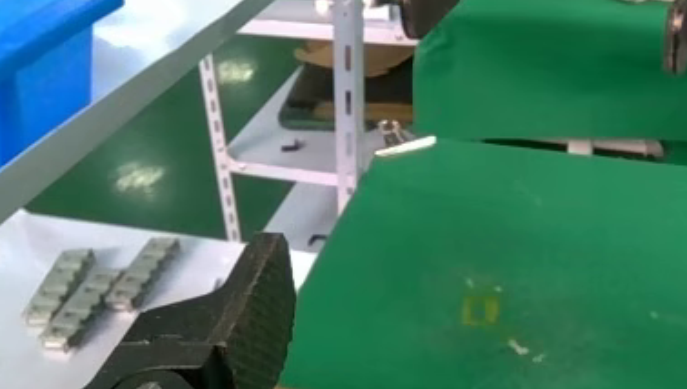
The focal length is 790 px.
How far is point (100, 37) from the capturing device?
1.573ft

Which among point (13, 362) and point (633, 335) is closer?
point (633, 335)

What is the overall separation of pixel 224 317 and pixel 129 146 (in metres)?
2.57

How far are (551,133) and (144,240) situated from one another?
77.7 centimetres

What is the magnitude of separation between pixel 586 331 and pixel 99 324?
0.51 m

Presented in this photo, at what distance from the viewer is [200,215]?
7.454 ft

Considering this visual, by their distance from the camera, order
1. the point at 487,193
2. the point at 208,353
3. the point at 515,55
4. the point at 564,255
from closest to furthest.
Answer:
the point at 208,353, the point at 564,255, the point at 487,193, the point at 515,55

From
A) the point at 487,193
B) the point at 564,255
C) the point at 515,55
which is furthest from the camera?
the point at 515,55

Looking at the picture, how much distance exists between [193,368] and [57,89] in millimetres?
300

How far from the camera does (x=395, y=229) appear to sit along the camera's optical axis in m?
0.78

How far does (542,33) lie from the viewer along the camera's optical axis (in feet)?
4.39

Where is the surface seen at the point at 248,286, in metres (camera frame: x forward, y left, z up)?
(0.133, 0.015, -0.015)

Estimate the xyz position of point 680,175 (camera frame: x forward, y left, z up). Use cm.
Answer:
(84.1, -37.8, 2.2)

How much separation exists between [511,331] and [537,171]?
260 millimetres

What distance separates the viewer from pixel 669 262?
716 millimetres

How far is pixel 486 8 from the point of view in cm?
135.3

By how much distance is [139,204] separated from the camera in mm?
2335

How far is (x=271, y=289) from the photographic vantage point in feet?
0.46

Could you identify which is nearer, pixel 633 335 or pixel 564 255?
pixel 633 335

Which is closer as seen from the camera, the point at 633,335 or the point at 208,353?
the point at 208,353

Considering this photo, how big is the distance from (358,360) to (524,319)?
14.6cm

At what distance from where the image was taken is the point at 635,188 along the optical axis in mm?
822

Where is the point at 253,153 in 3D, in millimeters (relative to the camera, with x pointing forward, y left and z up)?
(1823, 190, 90)
